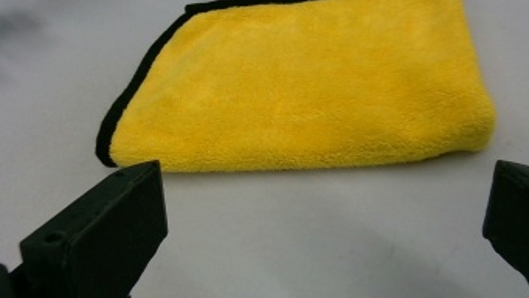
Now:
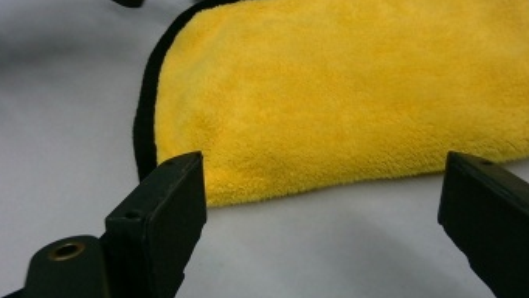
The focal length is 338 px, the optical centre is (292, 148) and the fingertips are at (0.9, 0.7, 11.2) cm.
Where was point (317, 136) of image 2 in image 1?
[249, 122]
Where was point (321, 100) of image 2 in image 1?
[264, 93]
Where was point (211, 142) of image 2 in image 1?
[170, 115]
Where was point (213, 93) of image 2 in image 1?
[183, 83]
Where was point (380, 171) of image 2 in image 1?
[291, 157]
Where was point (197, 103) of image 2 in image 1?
[169, 89]
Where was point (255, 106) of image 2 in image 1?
[212, 94]
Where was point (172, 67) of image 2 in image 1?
[165, 59]
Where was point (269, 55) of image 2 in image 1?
[237, 55]
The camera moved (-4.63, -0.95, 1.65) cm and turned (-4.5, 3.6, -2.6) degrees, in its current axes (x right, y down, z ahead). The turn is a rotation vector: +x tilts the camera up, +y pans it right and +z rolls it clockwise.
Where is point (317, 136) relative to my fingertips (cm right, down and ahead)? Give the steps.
Same point in image 1: (249, 122)
Lens distortion: small
Without the rotation = (249, 122) rotated by (4.5, -3.6, 2.6) degrees = (229, 92)
Disparity in x = 229 - 317 = -88 px
Pixels from centre = 229 - 292 = -63 px
Depth = (focal length * move right - pixels from centre * move ahead) / disparity = (338 * (-4.63) - (-63) * 1.65) / (-88) = (-1564.94 - (-103.95)) / (-88) = -1460.99 / (-88) = 16.6 cm
Right of the camera = (x - centre x) * depth / focal length = (317 - 292) * 16.6 / 338 = 1.2 cm
Down from the camera = (y - centre y) * depth / focal length = (136 - 148) * 16.6 / 338 = -0.6 cm
Offset = (right, down, depth) - fingertips = (1.2, -0.6, 16.6) - (0.9, 0.7, 11.2) = (0.3, -1.3, 5.4) cm
If I closed now, would that point be between the fingertips? no
